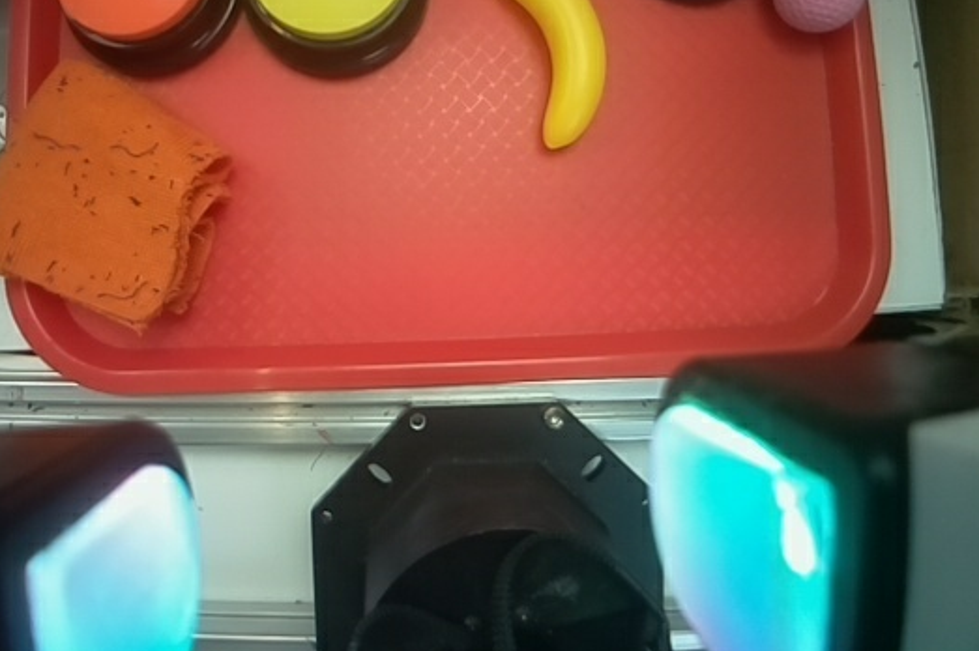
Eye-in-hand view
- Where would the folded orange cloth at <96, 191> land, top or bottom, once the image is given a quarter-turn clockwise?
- top
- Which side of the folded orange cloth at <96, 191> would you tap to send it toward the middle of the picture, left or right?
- left
